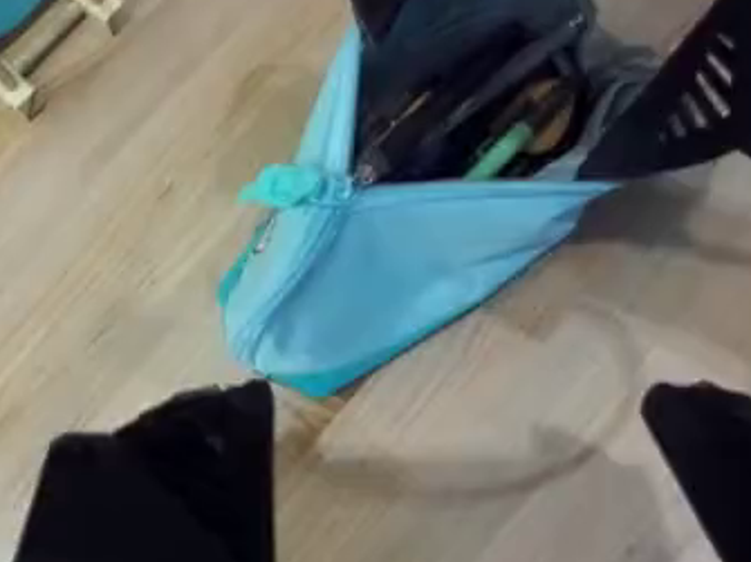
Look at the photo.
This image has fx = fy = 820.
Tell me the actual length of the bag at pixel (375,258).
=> 9 inches
